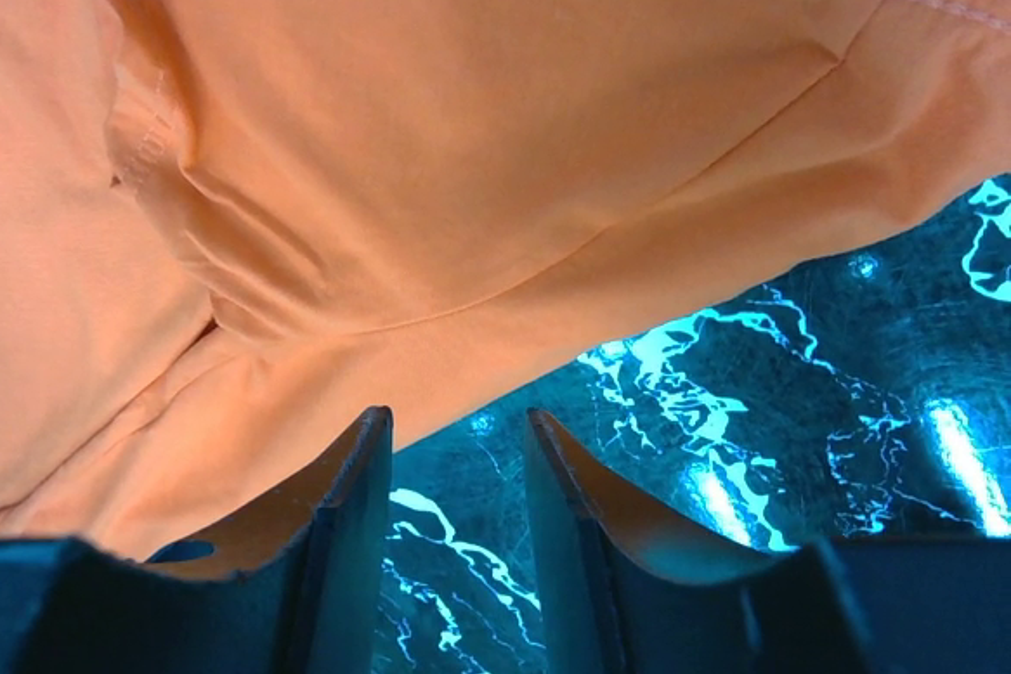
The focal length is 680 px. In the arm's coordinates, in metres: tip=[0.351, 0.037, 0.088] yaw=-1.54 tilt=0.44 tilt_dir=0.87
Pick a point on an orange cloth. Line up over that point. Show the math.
Orange cloth: pixel (434, 153)
Where the gripper would land: (525, 294)
Error right in the image: about -0.028 m
Error up in the image: about 0.038 m
Image right, in the arm's axes = (cos(yaw), sin(yaw)) = (cos(-1.54), sin(-1.54)) = (0.031, -1.000)
Image up, in the arm's axes = (-sin(yaw), cos(yaw)) = (1.000, 0.031)
Move = error right * image right + error up * image up = -0.028 * (0.031, -1.000) + 0.038 * (1.000, 0.031) = (0.037, 0.029) m
Goal = tip + move = (0.351, 0.037) + (0.037, 0.029) = (0.388, 0.066) m
Distance to move = sqrt(0.037^2 + 0.029^2) = 0.047 m
Lined up to begin with (within 0.02 m)? 0.047 >= 0.02, so no
